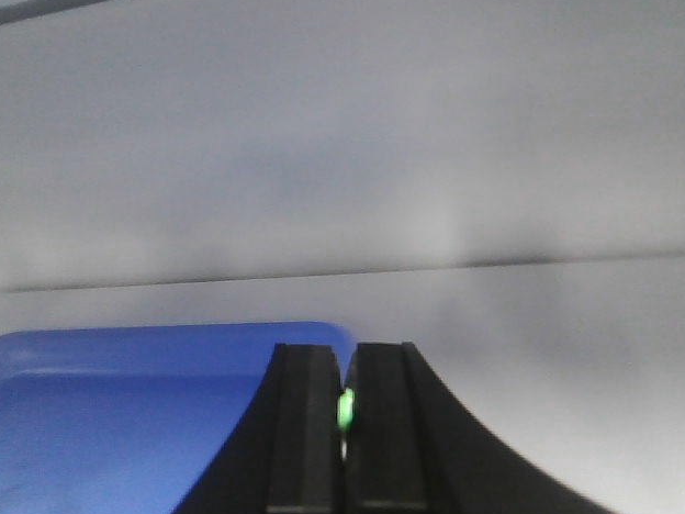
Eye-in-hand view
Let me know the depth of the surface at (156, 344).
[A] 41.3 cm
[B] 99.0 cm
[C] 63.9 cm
A
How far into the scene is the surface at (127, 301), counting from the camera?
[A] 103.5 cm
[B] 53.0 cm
B
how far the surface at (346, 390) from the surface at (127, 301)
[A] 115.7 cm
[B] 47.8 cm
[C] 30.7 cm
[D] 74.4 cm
B
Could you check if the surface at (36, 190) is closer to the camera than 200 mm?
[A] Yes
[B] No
B
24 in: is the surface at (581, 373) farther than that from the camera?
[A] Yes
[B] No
B
